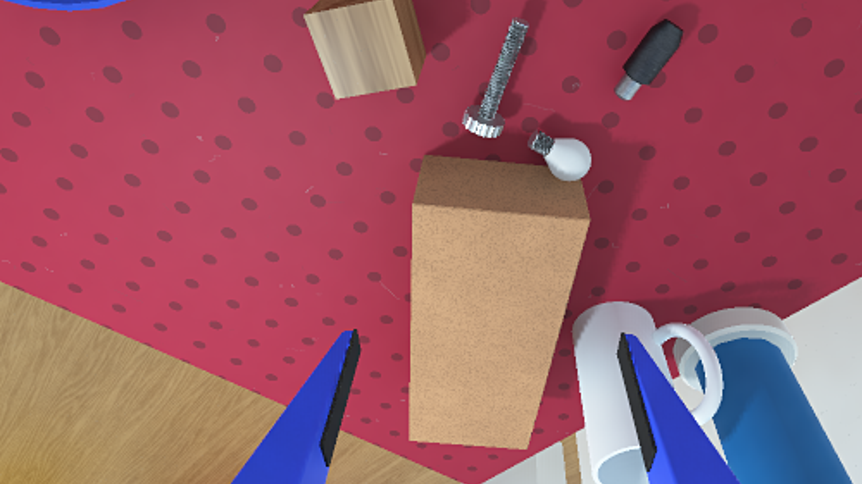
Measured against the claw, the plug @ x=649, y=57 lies right.
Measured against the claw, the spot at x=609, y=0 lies right.
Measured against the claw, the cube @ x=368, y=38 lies left.
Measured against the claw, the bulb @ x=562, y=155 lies right.
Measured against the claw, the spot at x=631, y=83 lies right.
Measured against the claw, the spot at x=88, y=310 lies left.
